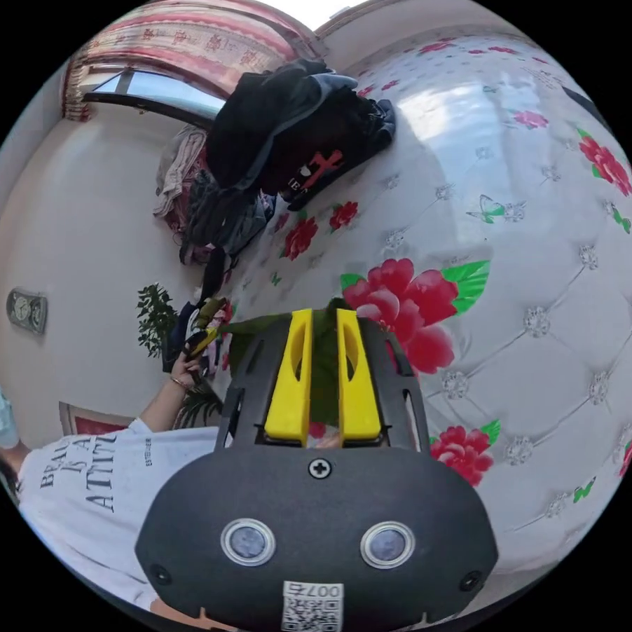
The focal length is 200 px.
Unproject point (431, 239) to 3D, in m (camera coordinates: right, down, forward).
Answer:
(0.200, -0.131, 0.293)

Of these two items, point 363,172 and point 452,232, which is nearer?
point 452,232

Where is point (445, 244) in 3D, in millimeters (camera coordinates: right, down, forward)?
(215, -117, 271)

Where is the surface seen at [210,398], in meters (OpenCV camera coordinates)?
(-1.012, 0.792, 1.637)

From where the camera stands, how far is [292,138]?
1.285 ft

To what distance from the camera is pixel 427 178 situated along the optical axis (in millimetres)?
315

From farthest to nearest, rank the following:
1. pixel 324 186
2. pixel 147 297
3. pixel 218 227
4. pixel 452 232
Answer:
pixel 147 297 > pixel 218 227 > pixel 324 186 > pixel 452 232

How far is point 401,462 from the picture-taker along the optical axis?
0.149 feet

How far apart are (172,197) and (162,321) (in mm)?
954

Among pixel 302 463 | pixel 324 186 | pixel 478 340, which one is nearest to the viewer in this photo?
pixel 302 463

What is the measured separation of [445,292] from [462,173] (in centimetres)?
25.4

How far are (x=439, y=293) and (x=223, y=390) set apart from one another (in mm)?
910

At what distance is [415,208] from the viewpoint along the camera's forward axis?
1.075 feet

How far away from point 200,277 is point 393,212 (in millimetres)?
1860

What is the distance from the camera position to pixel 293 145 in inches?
16.45

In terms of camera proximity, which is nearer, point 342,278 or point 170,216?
point 342,278

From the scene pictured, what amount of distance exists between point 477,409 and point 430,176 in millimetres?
431

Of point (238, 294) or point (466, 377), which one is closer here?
point (466, 377)

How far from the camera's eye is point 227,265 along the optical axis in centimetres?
126.8

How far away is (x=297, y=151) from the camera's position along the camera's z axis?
0.444 m

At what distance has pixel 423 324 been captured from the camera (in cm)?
27.6

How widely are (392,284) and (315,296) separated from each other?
8.09 inches

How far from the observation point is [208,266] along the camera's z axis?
4.542 feet
